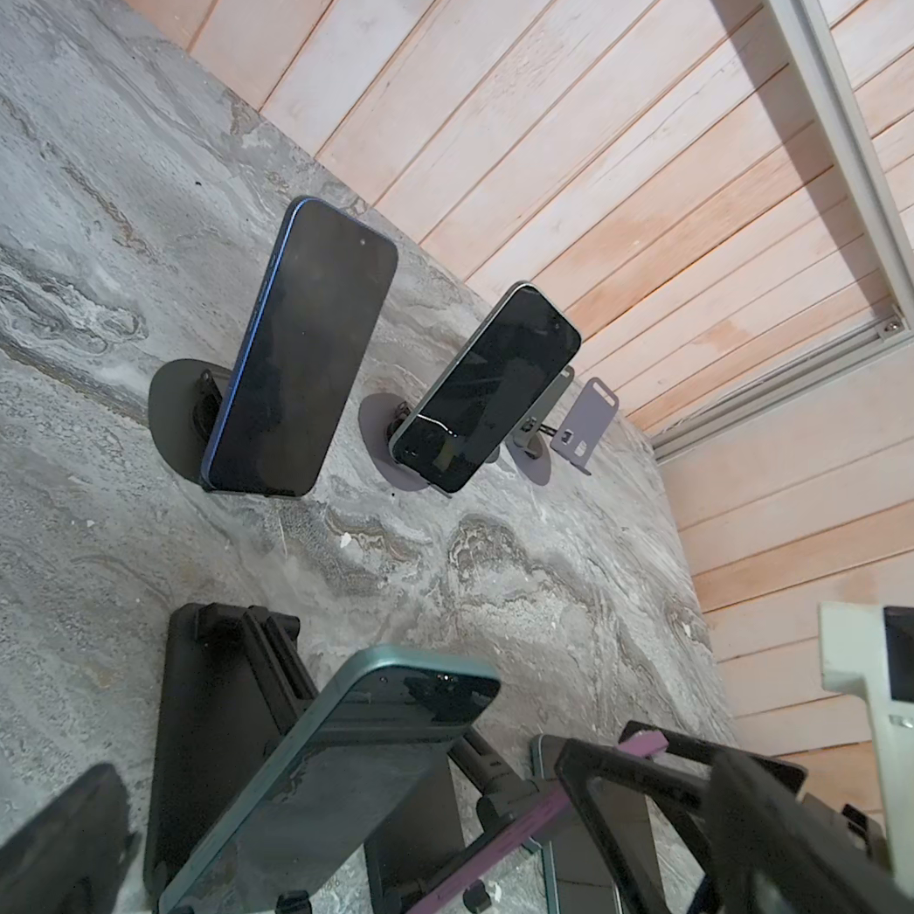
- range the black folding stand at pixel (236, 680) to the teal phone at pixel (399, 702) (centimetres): 13.2
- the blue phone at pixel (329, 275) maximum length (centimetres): 14.0
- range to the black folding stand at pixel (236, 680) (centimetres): 29.2
